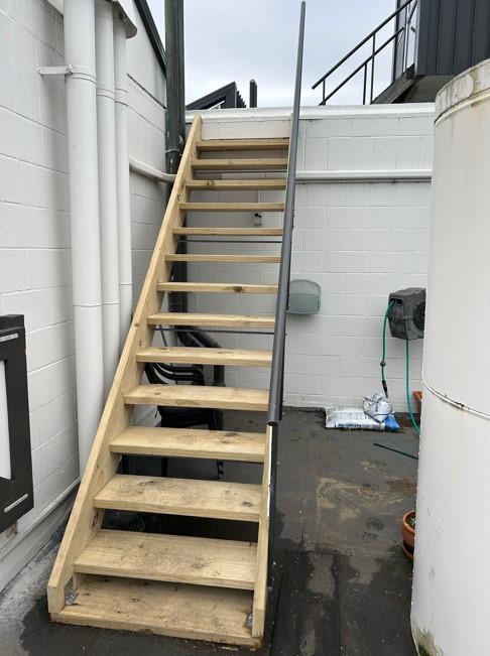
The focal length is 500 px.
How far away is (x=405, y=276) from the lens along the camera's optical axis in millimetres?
4375

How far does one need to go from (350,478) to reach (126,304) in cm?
184

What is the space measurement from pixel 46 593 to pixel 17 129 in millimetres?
2012

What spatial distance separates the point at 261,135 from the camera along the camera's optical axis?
173 inches

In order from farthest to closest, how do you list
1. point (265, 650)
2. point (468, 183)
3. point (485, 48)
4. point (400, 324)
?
point (485, 48)
point (400, 324)
point (265, 650)
point (468, 183)

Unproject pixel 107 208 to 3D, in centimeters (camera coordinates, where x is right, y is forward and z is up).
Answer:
(-76, 275, 66)

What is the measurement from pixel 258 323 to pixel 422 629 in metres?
1.64

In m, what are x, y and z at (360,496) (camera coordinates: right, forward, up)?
(0.71, 3.04, -1.03)

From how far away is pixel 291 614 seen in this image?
206cm

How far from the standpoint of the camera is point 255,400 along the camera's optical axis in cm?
252

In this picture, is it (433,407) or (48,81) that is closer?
(433,407)

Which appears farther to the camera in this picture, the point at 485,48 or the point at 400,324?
the point at 485,48

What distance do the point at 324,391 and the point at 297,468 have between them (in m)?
1.29

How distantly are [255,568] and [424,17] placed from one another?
5533 millimetres

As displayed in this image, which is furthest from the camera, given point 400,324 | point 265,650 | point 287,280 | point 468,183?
point 400,324

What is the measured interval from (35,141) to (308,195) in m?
2.57

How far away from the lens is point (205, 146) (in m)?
4.18

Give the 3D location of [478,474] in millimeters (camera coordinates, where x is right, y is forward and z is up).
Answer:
(686, 1459, -430)

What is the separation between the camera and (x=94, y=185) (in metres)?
2.52

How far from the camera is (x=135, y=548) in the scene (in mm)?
2178

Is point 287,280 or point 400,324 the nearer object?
point 287,280

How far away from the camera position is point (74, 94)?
241 centimetres

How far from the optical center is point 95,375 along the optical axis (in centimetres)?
262
